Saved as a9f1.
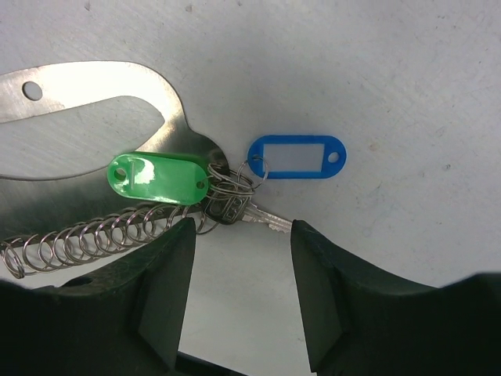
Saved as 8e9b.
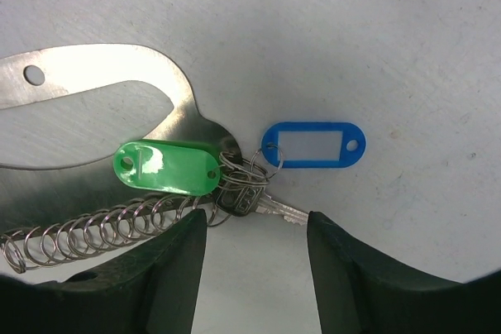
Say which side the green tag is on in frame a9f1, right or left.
Left

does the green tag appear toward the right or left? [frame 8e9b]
Left

